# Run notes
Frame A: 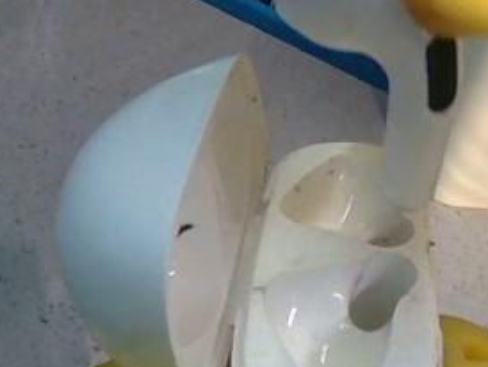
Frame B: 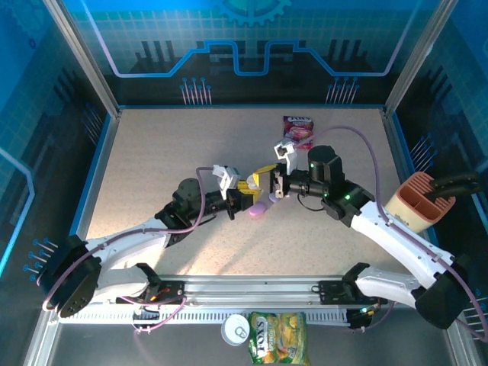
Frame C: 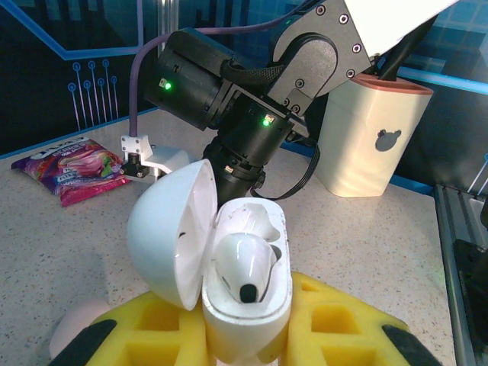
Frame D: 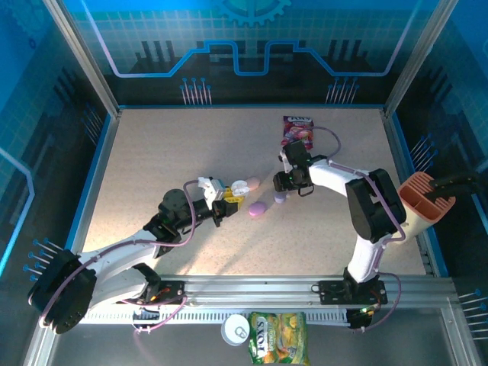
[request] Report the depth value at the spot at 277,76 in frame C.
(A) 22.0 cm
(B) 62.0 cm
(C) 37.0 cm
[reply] A
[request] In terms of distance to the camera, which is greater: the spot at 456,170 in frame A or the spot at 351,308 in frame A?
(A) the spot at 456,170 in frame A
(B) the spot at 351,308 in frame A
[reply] A
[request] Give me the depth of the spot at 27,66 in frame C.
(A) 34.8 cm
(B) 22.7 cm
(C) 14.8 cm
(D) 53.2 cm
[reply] D
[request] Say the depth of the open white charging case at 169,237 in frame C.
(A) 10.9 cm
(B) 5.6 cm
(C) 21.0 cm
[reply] B
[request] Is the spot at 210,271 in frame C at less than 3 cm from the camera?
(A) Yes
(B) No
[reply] B
